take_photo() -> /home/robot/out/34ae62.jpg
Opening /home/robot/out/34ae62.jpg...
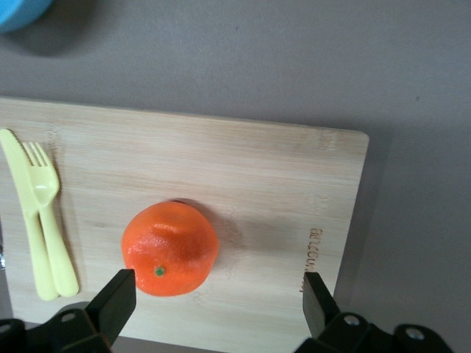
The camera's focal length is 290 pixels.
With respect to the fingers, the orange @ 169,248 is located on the left.
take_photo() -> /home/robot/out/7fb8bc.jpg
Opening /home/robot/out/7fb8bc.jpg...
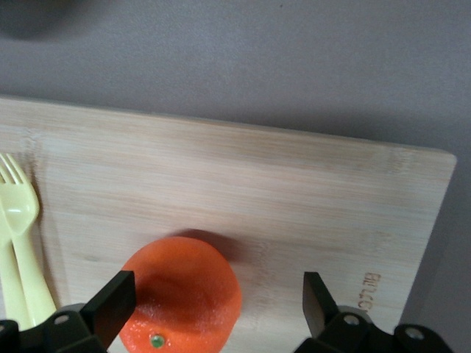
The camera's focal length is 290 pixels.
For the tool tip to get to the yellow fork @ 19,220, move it 14 cm to the left, 3 cm up and 3 cm forward.
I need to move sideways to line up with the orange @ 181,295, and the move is 2 cm to the left.
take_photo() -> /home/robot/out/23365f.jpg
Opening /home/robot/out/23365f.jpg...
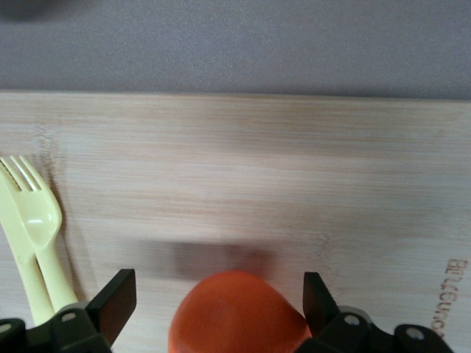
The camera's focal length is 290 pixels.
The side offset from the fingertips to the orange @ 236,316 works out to 1 cm to the right.
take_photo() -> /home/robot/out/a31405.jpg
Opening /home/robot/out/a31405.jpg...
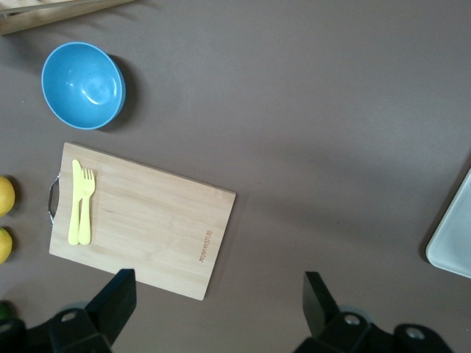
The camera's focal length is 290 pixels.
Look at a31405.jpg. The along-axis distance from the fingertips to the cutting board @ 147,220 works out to 38 cm.
